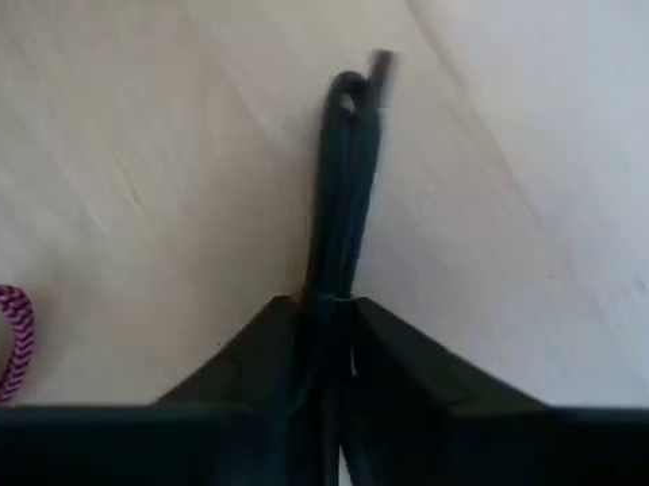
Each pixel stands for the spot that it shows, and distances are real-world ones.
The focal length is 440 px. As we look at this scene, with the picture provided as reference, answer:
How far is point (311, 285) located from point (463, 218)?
4.3 centimetres

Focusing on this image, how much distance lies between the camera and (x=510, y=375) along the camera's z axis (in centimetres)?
12.2

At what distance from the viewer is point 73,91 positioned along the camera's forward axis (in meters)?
0.100

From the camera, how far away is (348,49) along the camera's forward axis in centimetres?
11.0

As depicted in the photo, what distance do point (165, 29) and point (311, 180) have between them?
0.166 ft

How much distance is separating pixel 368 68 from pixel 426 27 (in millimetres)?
18

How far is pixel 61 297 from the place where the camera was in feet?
0.335

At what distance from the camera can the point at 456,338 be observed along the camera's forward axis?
0.391 feet

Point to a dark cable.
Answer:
(346, 177)

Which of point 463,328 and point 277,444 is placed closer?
point 277,444

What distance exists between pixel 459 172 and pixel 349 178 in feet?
0.097

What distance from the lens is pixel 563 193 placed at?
0.398ft

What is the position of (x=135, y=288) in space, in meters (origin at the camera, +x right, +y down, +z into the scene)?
(-0.047, 0.011, 0.105)

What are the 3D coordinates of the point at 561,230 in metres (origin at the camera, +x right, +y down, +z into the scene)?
(0.062, -0.003, 0.122)

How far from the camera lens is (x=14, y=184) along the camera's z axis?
9.9cm

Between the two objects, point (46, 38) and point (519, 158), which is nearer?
point (46, 38)

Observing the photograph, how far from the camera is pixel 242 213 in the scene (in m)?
0.108

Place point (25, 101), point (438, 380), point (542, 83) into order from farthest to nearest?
point (542, 83) > point (25, 101) > point (438, 380)
